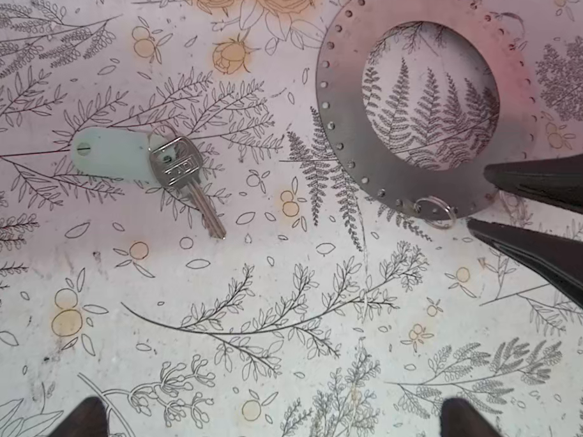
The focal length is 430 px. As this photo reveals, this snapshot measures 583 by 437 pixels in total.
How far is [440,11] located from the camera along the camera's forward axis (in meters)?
0.26

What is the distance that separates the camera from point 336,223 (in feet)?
0.77

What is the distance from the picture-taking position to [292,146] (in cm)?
23.1

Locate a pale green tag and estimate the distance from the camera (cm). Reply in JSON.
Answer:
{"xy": [110, 153], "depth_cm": 20.3}

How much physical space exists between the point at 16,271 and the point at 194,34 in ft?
0.45

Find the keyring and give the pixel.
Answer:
(436,213)

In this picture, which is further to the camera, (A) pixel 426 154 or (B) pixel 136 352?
(A) pixel 426 154

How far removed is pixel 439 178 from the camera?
25.1cm

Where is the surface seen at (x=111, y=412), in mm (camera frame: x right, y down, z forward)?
(-81, 81, 199)

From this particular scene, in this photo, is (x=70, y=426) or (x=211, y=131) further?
(x=211, y=131)

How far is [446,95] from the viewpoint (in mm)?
260

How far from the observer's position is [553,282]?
0.20 meters

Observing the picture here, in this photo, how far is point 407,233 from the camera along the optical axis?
0.804 ft

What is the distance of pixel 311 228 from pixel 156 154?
0.287 feet

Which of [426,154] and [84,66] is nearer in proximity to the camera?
[84,66]

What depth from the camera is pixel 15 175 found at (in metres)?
0.19

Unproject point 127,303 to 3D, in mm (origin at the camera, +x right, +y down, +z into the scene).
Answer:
(-78, 37, 203)

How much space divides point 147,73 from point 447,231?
0.18 metres

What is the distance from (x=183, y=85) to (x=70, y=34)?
0.197 feet
